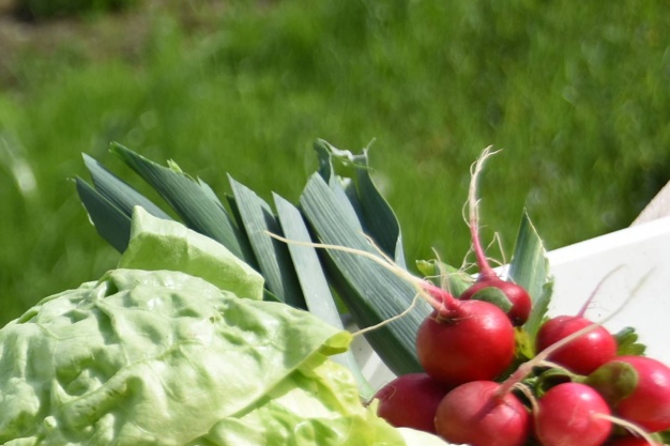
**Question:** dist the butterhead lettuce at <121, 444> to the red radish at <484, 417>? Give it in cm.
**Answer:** 20.3 centimeters

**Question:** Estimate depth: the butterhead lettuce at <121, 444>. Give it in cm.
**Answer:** 80.6 centimeters

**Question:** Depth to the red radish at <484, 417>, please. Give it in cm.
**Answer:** 91.9 centimeters

